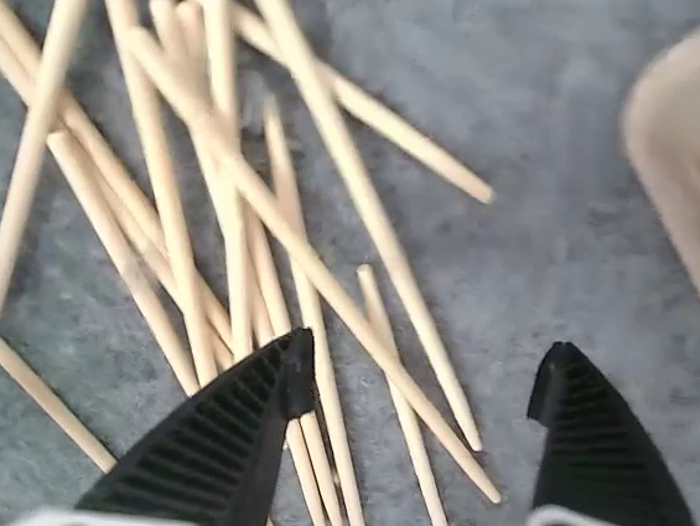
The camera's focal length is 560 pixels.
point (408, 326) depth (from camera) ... 0.17 meters
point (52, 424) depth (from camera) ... 0.20 meters
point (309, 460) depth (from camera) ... 0.20 meters
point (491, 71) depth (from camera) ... 0.13 meters
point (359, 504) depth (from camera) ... 0.21 meters
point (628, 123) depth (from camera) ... 0.14 meters
